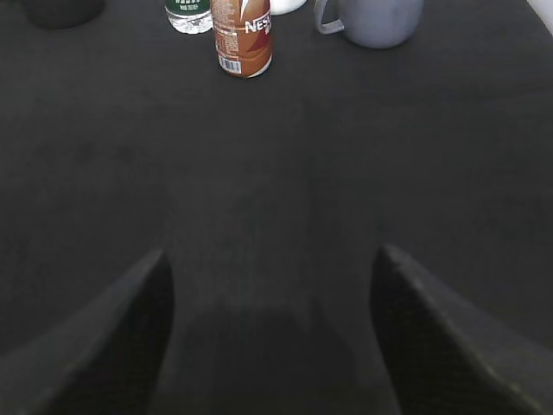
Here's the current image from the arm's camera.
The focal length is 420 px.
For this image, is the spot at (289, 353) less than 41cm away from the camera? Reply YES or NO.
YES.
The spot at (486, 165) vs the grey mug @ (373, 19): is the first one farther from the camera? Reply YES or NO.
NO.
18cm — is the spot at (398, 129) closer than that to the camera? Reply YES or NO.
NO.
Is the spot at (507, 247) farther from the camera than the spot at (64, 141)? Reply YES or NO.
NO.
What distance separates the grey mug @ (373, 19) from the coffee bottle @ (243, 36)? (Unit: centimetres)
12.1cm.
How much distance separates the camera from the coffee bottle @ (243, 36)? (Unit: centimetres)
33.8cm.
